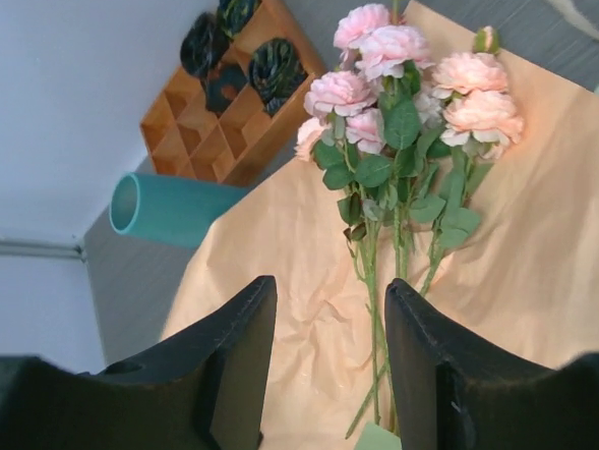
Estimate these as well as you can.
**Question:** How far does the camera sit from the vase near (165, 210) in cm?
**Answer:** about 49 centimeters

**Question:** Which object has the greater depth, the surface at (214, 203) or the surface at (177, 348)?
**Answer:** the surface at (214, 203)

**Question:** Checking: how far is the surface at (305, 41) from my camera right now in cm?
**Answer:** about 63 centimeters

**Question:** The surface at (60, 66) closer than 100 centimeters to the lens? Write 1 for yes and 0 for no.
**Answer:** 1

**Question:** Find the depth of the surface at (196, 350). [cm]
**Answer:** about 9 centimeters

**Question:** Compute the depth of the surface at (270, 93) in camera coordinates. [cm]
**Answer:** about 59 centimeters

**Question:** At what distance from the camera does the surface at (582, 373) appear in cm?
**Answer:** about 3 centimeters

